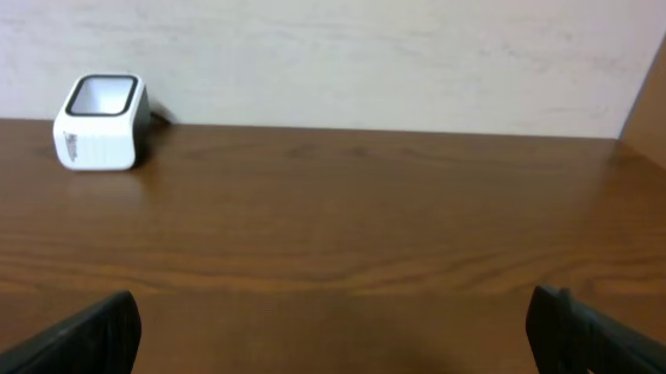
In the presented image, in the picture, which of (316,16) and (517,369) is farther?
(316,16)

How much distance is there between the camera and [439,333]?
11.55 inches

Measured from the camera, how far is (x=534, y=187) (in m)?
0.500

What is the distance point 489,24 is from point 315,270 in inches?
17.33

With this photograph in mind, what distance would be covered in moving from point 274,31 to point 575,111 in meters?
0.494

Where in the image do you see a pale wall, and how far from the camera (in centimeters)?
(330, 44), 55.2 centimeters

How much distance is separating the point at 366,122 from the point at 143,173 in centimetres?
33.5

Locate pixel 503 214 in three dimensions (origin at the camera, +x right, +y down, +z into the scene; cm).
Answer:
(19.3, 3.1, 44.0)

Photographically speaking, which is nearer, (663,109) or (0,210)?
(0,210)

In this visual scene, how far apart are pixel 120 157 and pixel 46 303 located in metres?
0.209

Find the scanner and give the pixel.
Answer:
(98,120)

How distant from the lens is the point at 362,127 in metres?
0.620

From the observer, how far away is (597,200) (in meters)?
0.481

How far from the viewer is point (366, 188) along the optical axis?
46.9 cm

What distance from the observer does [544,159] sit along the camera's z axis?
57.3 centimetres

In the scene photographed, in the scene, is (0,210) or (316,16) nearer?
(0,210)

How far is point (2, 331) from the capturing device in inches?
10.56

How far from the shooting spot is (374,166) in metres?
0.515

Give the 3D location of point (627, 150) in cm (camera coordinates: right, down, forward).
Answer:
(47.5, -5.9, 62.5)
